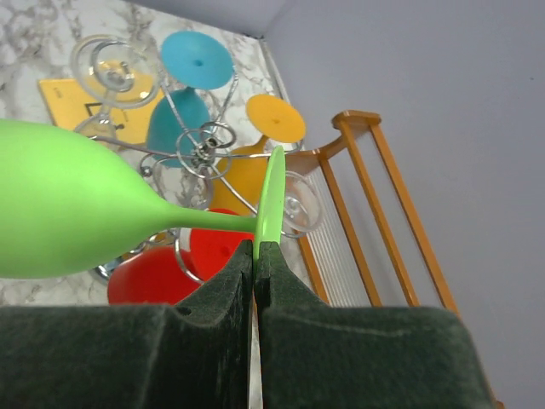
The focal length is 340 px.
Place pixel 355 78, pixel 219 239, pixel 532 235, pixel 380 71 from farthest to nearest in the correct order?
1. pixel 355 78
2. pixel 380 71
3. pixel 532 235
4. pixel 219 239

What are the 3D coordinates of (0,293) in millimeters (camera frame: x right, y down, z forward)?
(-372, 119, 450)

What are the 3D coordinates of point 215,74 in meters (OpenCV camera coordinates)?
(-0.061, -0.136, 0.347)

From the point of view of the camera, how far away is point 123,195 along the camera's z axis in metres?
0.151

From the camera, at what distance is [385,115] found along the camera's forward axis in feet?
2.363

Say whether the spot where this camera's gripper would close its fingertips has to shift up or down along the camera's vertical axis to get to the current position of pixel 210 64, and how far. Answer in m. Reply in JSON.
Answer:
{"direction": "up", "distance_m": 0.167}

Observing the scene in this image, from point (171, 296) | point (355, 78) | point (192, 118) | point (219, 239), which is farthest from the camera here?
point (355, 78)

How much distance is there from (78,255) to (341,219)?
1.820 ft

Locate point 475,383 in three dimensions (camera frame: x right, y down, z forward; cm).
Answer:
(1.8, 1.6, 3.0)

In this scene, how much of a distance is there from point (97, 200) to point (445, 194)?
628mm

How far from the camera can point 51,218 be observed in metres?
0.137

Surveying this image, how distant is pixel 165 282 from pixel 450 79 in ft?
1.968

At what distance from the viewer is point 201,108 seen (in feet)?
1.340

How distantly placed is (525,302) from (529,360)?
0.093 meters

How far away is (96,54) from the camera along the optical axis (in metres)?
0.279

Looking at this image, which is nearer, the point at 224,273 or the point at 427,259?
the point at 224,273

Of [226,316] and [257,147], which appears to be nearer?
[226,316]

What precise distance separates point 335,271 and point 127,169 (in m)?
0.684

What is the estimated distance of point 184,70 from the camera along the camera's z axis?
1.096ft

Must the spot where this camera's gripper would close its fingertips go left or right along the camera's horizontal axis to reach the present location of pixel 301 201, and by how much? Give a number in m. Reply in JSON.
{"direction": "right", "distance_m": 0.036}

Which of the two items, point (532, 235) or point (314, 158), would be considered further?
point (314, 158)

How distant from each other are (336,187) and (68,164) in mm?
572

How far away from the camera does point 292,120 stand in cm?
39.6

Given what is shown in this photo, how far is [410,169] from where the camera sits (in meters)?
0.682

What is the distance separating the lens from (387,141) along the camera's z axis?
2.355 feet

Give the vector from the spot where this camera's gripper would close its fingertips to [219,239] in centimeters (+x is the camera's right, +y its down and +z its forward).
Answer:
(-4.0, 1.0, 13.5)

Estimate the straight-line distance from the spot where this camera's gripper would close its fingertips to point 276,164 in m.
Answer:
0.038
